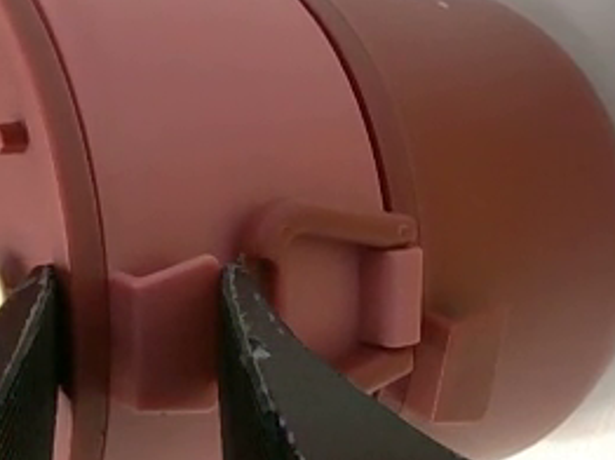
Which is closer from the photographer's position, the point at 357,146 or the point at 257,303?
the point at 257,303

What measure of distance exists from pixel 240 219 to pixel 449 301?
52 mm

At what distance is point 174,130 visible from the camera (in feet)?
0.485

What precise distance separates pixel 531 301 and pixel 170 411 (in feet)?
0.306

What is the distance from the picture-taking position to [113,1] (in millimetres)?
155

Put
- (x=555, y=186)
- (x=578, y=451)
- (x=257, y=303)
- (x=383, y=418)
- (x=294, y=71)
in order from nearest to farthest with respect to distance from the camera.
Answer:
1. (x=383, y=418)
2. (x=257, y=303)
3. (x=294, y=71)
4. (x=555, y=186)
5. (x=578, y=451)

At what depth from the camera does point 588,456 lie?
0.885 feet

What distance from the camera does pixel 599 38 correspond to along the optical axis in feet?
0.842

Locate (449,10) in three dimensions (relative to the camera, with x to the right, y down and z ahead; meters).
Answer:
(0.033, -0.053, 0.224)

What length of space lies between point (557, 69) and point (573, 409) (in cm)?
8.8

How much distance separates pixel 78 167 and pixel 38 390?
50 millimetres

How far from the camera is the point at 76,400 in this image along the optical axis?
0.452ft

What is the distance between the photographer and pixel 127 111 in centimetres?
14.4

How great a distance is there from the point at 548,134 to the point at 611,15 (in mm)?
60

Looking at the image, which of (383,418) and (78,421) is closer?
(383,418)

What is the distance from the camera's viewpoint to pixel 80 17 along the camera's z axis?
0.486 ft

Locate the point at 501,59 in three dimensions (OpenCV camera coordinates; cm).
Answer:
(4.3, -3.9, 21.7)

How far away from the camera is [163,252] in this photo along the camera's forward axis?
0.466ft

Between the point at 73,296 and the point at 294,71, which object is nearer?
the point at 73,296

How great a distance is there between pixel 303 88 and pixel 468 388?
6.5 centimetres

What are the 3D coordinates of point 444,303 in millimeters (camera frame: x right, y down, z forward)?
(25, 14, 184)

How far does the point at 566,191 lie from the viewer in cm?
21.3

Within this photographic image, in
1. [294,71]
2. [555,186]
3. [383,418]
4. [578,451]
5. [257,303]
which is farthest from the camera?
[578,451]
